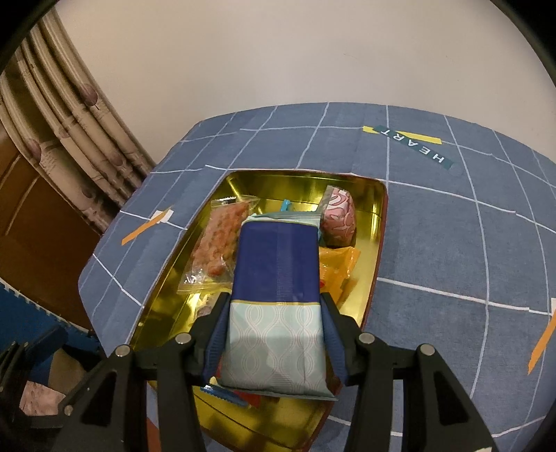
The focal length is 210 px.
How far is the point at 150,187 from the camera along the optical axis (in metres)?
0.41

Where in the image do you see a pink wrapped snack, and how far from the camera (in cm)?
(338, 217), 16.3 cm

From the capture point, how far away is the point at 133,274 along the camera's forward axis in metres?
0.27

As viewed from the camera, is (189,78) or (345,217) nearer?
(345,217)

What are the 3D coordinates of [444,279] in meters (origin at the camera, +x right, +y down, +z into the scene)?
(0.154, 0.035, 0.145)

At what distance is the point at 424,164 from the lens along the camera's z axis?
22.1 centimetres

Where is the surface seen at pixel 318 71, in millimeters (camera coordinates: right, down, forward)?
(90, -341, 325)

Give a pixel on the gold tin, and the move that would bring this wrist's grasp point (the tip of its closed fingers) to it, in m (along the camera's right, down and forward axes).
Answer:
(305, 180), offset (0.030, -0.096, 0.078)

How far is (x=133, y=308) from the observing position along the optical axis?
0.774ft

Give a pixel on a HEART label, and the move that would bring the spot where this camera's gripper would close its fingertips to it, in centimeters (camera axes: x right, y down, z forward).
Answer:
(410,142), offset (20.3, -18.4, 12.0)

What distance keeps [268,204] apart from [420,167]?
20.9cm

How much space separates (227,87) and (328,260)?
51.2 cm

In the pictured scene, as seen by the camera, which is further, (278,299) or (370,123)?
(370,123)

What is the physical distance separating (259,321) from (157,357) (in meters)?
0.05

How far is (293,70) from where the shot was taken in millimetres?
341

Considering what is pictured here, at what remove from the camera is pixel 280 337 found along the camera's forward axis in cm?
9.8

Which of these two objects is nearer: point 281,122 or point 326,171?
point 326,171

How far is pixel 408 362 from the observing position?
6.2 centimetres

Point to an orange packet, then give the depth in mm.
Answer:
[337, 267], 160 mm

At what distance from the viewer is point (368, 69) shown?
276 millimetres

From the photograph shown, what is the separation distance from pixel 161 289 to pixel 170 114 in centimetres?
66.9
